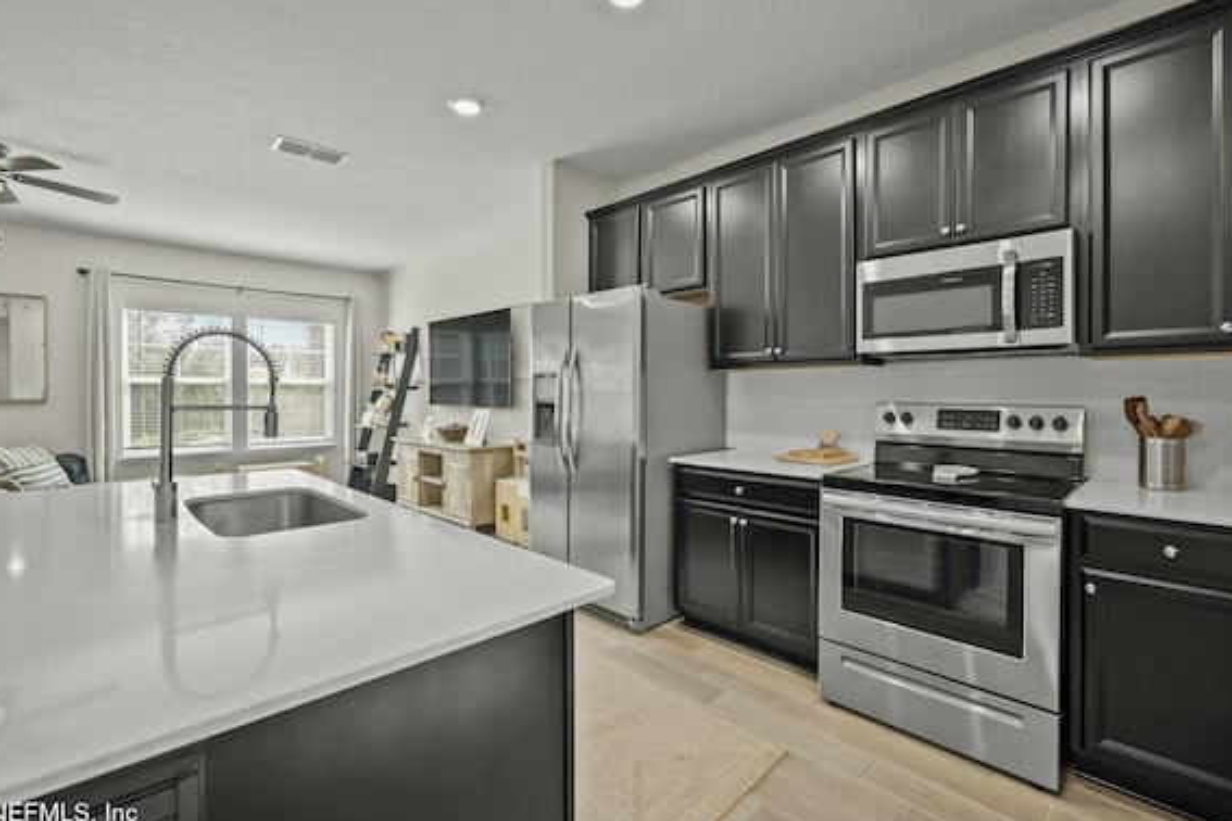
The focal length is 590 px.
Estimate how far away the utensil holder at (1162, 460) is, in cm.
206.2
